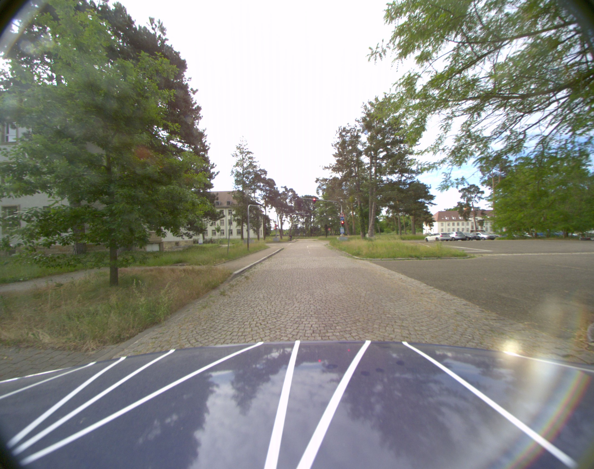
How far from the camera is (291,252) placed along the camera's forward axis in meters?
20.4

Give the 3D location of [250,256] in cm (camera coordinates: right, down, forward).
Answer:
(-367, 150, 1598)

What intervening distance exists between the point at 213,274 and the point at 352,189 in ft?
93.1

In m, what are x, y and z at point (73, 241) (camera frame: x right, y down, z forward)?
(-6.66, 0.13, 6.19)

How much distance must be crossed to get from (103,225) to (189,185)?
9.44 feet

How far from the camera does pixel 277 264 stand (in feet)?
39.7

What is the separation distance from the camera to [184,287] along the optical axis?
19.1 ft

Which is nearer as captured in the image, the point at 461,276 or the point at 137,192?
the point at 137,192

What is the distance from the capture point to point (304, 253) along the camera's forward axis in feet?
61.4

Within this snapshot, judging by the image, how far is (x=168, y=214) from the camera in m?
7.71

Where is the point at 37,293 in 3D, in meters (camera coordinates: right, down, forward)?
(-7.52, 1.63, 6.02)

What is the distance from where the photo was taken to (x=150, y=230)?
588 cm

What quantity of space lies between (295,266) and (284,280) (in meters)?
3.45

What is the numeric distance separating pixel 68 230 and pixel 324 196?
59.1m

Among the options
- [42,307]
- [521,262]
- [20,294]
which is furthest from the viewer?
[521,262]

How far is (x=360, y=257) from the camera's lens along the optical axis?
1454cm

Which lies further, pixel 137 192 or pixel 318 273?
pixel 318 273

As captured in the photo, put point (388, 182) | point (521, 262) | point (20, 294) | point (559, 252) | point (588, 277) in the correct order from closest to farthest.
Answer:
1. point (20, 294)
2. point (588, 277)
3. point (521, 262)
4. point (559, 252)
5. point (388, 182)

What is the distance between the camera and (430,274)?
820 centimetres

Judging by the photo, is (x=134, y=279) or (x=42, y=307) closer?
(x=42, y=307)

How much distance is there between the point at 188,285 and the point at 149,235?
2.11 meters

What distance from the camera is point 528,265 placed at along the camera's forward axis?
31.6ft

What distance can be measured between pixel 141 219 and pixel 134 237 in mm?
945
